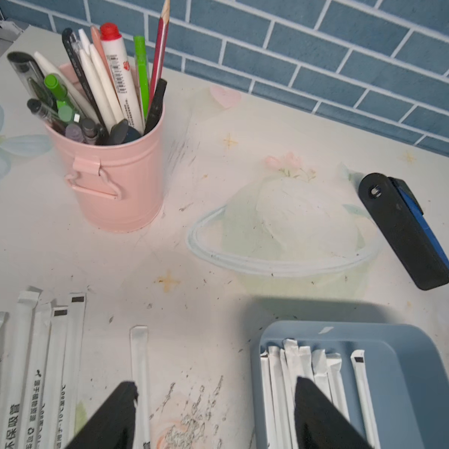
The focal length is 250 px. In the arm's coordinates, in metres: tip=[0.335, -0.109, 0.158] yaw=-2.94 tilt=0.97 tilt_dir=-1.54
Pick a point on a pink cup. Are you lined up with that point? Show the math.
Pink cup: pixel (114, 178)
Spot straight below the gripper: (175, 382)
Error right in the image: about -0.066 m
Error up in the image: about 0.137 m
Image right, in the arm's axes = (cos(yaw), sin(yaw)) = (cos(-2.94), sin(-2.94)) = (-0.980, -0.200)
Image up, in the arm's axes = (-sin(yaw), cos(yaw)) = (0.200, -0.980)
Move = error right * image right + error up * image up = -0.066 * (-0.980, -0.200) + 0.137 * (0.200, -0.980) = (0.092, -0.121) m
Goal = tip + move = (0.335, -0.109) + (0.092, -0.121) = (0.427, -0.230) m
Length of the move = sqrt(0.092^2 + (-0.121)^2) = 0.152 m
Lined up (within 0.02 m)? 0.152 >= 0.02, so no
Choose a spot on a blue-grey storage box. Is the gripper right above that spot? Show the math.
Blue-grey storage box: pixel (418, 417)
Spot straight below the gripper: (175, 382)
Error right in the image: about 0.245 m
Error up in the image: about -0.031 m
Image right, in the arm's axes = (cos(yaw), sin(yaw)) = (cos(-2.94), sin(-2.94)) = (-0.980, -0.200)
Image up, in the arm's axes = (-sin(yaw), cos(yaw)) = (0.200, -0.980)
Move = error right * image right + error up * image up = 0.245 * (-0.980, -0.200) + (-0.031) * (0.200, -0.980) = (-0.246, -0.019) m
Goal = tip + move = (0.335, -0.109) + (-0.246, -0.019) = (0.089, -0.128) m
Length of the move = sqrt((-0.246)^2 + (-0.019)^2) = 0.247 m
Lined up (within 0.02 m)? 0.247 >= 0.02, so no
